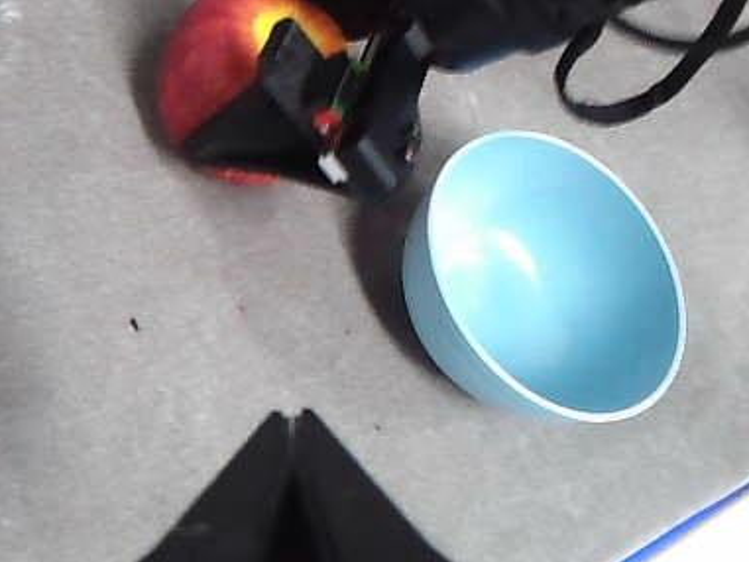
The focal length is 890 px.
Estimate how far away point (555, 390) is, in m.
0.371
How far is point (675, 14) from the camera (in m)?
0.565
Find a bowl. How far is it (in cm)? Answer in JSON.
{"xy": [539, 268], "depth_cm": 41.0}
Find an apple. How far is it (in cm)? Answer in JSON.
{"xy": [221, 36], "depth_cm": 32.4}
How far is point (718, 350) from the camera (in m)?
0.453
